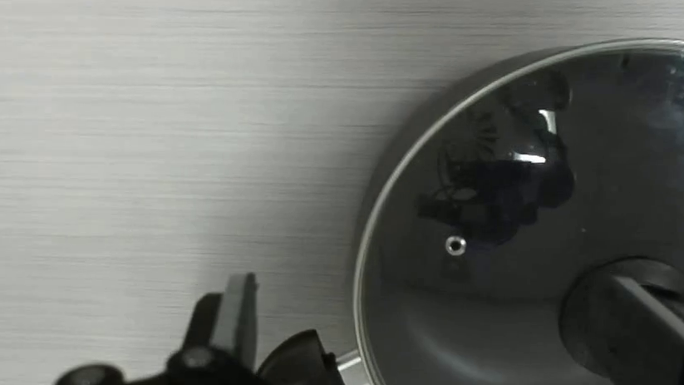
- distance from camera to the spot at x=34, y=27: 0.399 m
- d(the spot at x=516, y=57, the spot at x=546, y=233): 0.110 m
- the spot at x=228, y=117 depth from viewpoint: 0.409 m
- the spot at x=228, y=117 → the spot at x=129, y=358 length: 0.200 m
